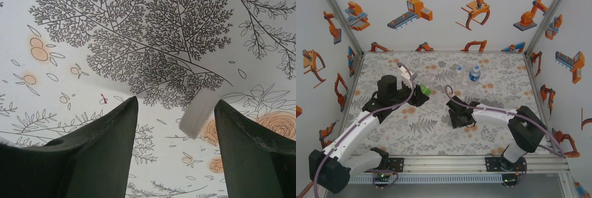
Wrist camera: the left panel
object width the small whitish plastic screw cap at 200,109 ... 0.02 meters
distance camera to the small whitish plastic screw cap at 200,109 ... 0.16 meters
